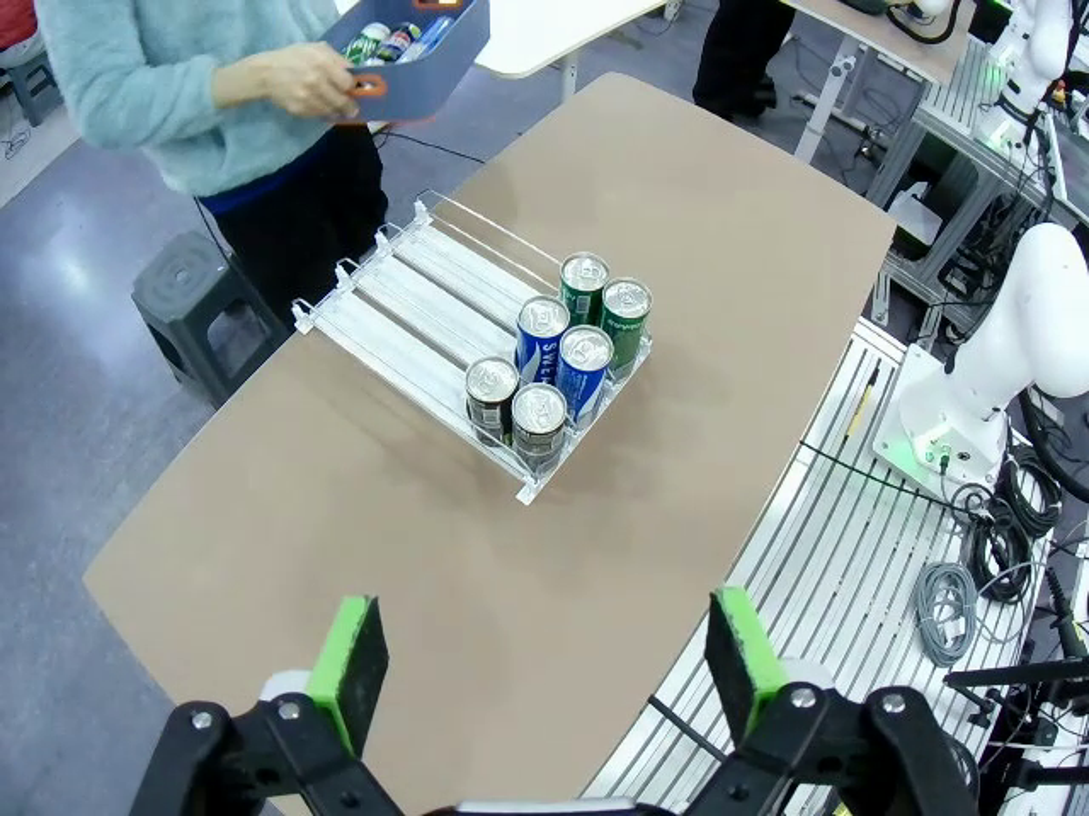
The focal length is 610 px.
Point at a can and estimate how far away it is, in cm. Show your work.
Position in the image: (584, 347)
Edge pixels: (559, 372), (605, 383)
Size in the image = √((605 − 559)² + (383 − 372)²) = 47 px
True size ≈ 4.7 cm
Depth = focal length × true size / size in the image = 610 × 4.7 / 47 = 61.0 cm
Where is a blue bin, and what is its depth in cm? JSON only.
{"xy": [395, 92], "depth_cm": 66.3}
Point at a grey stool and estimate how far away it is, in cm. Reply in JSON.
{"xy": [188, 288], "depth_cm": 132.5}
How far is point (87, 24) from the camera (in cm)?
45.9
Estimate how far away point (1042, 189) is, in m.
1.259
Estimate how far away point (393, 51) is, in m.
0.711
